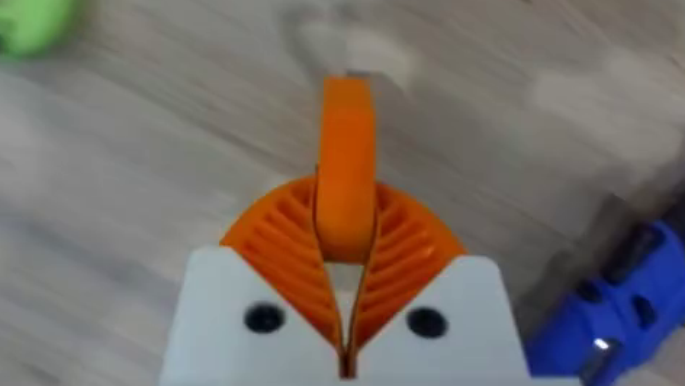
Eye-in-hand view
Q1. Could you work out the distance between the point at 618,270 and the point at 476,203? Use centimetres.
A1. 7.9 cm

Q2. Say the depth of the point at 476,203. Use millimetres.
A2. 303 mm

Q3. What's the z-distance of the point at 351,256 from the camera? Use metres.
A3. 0.177 m

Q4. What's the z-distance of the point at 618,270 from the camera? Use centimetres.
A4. 28.0 cm

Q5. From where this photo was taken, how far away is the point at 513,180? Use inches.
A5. 11.8 in

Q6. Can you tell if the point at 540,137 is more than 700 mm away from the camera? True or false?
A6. false

